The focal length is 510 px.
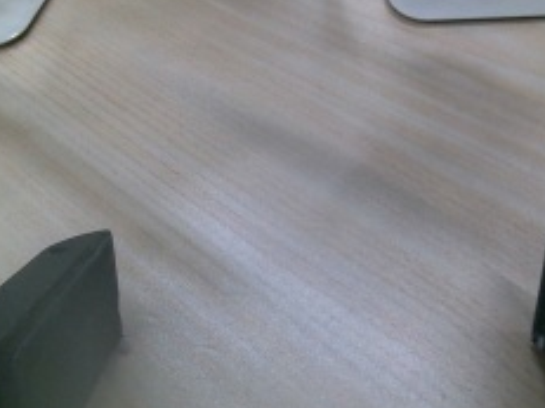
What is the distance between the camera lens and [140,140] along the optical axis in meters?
0.127

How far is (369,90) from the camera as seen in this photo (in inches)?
5.26

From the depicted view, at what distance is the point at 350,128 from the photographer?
0.127 metres

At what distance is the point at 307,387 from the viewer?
0.096 m

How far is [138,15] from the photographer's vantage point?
0.150 meters

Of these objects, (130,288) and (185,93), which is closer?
(130,288)

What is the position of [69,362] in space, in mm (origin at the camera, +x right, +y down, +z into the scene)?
(-29, 22, 72)

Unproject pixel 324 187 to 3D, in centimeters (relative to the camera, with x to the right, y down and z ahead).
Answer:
(1.2, -0.4, 11.9)

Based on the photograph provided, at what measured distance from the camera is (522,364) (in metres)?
0.097

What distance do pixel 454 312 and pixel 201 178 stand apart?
0.063 metres

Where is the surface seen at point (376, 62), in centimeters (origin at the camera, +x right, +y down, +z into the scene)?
(2.8, -3.8, 13.9)

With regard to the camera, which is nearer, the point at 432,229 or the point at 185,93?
the point at 432,229

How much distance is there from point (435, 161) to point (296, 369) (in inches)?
2.33

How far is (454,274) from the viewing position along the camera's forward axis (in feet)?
0.351

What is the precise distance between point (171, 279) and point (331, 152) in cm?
4.8

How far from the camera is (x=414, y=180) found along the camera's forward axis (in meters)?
0.119

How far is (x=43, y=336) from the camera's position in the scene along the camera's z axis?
0.211 feet

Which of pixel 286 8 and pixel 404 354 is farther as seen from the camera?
pixel 286 8

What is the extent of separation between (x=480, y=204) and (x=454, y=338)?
0.033 metres

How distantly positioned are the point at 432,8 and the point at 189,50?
0.070m
